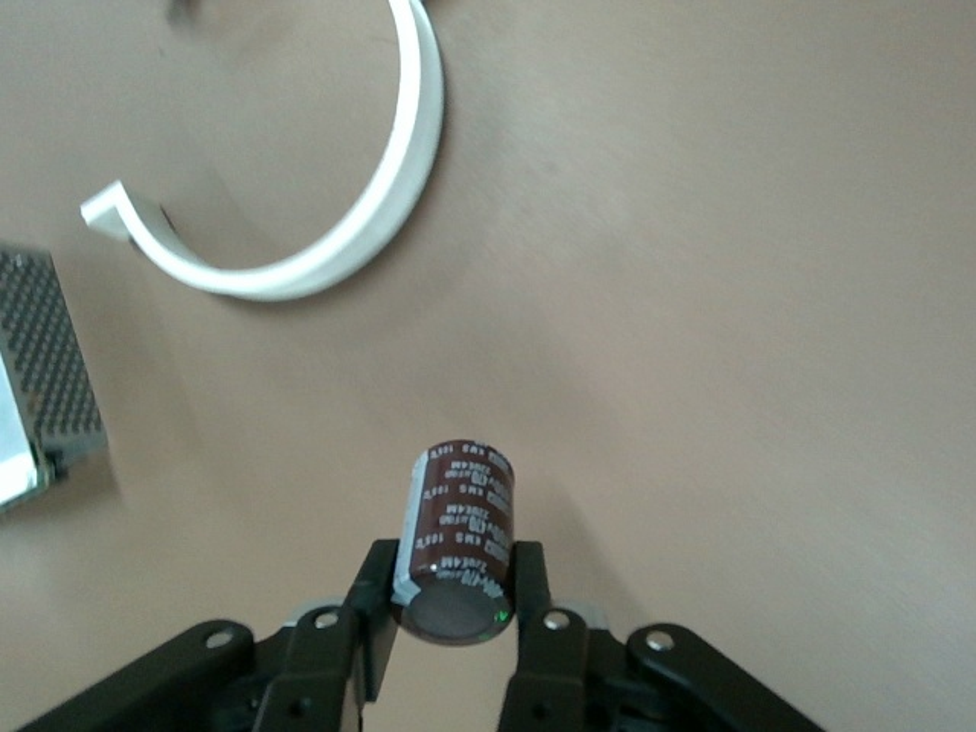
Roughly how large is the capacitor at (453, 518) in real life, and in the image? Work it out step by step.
Actual size ≈ 5.2 cm
Edges: (452, 644), (454, 441)
Size in the image = √((454 - 452)² + (644 - 441)²) = 203 px
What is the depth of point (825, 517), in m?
0.20
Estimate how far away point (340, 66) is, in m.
0.26
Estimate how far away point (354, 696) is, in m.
0.10
